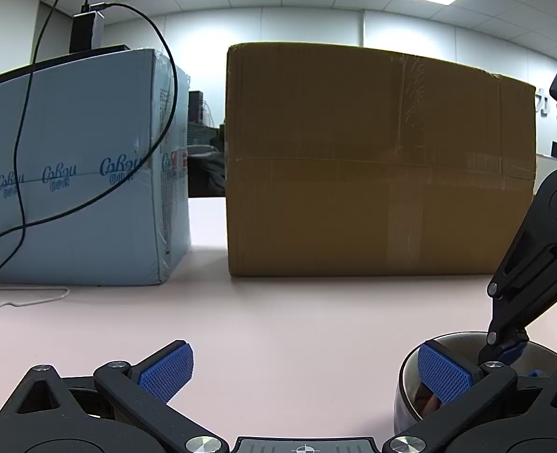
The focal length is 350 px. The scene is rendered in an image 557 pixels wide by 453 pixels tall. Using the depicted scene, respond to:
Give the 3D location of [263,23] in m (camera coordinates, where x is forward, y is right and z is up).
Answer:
(3.582, -0.222, 2.378)

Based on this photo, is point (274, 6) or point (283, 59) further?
point (274, 6)

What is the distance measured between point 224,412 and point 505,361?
0.166 metres

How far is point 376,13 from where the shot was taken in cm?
350.4

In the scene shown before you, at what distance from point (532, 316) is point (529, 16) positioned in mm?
4285

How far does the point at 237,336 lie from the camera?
0.943 ft

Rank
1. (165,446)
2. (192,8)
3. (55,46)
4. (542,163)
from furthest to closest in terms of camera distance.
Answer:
(192,8) → (55,46) → (542,163) → (165,446)

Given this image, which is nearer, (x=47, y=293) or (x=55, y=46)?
(x=47, y=293)

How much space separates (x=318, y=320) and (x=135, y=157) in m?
0.258

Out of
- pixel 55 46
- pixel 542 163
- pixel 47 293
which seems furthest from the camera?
pixel 55 46

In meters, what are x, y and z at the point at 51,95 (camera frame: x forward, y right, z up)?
(0.335, -0.275, 0.163)

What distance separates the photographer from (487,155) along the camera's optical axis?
0.376 metres

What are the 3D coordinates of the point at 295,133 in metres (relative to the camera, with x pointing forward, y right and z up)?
(0.378, 0.017, 0.103)

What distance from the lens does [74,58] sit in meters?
0.365

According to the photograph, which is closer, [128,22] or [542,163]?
[542,163]

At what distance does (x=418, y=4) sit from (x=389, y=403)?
417.2cm

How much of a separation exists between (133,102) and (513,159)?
1.533 ft

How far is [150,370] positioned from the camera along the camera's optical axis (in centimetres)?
9.9

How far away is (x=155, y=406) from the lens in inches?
2.80

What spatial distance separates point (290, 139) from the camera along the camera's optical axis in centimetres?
38.0

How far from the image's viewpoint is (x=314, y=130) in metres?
0.378

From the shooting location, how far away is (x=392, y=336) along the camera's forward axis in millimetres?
282

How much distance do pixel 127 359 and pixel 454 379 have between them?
0.789 feet
